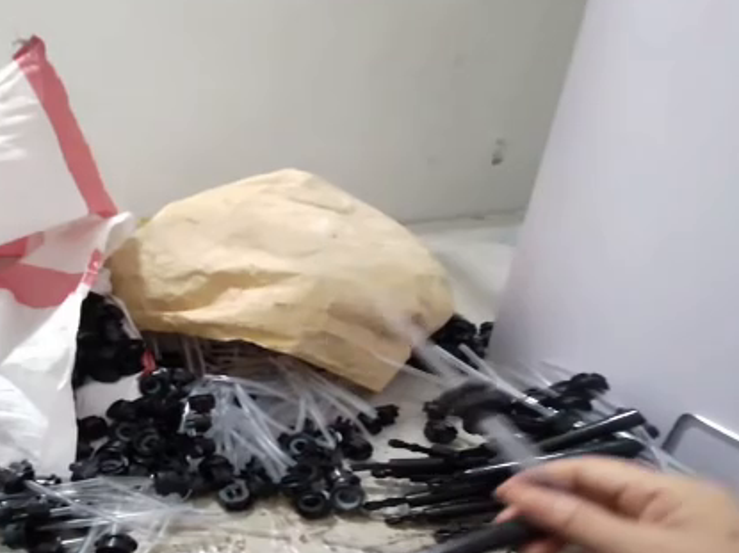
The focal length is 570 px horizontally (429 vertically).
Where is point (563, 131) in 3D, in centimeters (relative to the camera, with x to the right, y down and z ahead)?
(16.1, -16.4, 62.0)

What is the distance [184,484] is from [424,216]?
52.10 inches

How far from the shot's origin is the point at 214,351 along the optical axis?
0.649 m

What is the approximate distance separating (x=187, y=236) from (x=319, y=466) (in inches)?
15.39

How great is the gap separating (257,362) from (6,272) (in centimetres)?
30.4

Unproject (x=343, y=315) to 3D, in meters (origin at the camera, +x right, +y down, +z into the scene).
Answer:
(-0.025, 0.050, 0.575)

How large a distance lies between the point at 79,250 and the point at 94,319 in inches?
3.94

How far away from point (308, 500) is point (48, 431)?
230mm

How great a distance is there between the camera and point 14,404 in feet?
1.374

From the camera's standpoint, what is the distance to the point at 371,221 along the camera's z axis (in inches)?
32.91

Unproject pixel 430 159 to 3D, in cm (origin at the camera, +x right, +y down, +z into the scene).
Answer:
(12.5, -36.0, 156.3)

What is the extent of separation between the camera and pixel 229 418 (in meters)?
0.503

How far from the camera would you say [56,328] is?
17.81 inches

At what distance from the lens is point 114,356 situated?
0.537m

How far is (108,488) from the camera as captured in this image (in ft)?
1.261

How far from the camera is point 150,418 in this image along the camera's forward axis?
1.576ft

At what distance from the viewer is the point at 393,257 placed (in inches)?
28.97
